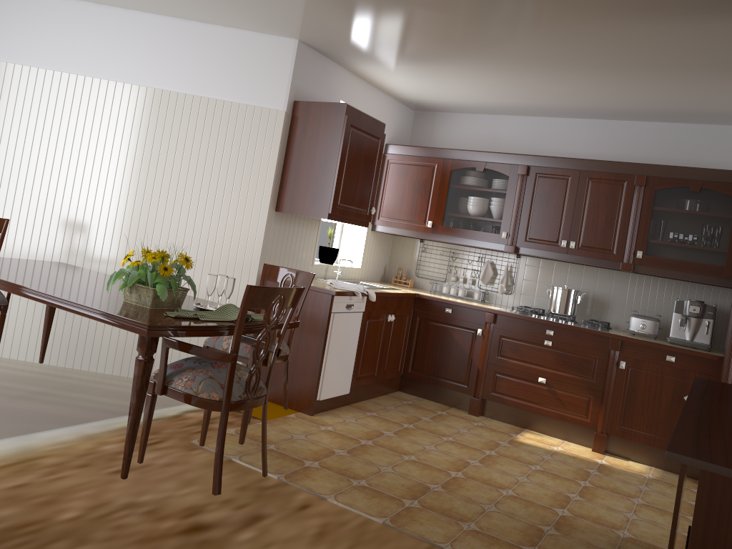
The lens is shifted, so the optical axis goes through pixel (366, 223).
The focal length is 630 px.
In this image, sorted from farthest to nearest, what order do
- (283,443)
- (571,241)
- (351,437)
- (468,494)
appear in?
(571,241), (351,437), (283,443), (468,494)

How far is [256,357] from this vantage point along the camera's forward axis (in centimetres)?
233

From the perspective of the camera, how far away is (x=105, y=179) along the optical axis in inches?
168

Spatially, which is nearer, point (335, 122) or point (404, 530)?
point (404, 530)

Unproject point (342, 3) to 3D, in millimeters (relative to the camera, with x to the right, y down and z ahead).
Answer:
(-130, -1230, 3534)

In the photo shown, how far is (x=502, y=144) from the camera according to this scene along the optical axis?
5502mm

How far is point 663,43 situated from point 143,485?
10.8 ft

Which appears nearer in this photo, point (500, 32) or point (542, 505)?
point (542, 505)

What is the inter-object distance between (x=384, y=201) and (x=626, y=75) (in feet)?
7.38

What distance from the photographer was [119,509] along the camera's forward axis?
2411mm

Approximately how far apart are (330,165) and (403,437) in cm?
179

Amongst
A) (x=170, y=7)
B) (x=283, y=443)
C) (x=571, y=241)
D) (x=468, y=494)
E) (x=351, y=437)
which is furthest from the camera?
(x=571, y=241)

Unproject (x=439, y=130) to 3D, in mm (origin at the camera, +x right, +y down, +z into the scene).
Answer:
(680, -860, 5811)

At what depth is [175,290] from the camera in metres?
2.50

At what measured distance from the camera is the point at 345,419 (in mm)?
4065

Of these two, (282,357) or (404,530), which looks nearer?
(404,530)

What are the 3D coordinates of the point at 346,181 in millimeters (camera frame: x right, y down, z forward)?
(-132, -287, 4246)

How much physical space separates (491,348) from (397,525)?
7.49 ft

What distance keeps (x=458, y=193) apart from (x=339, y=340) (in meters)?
1.70

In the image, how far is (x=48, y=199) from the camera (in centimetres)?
424

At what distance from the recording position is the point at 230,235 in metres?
4.28

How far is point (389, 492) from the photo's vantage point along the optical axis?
3.00 m

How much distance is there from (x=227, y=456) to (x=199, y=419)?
1.92ft
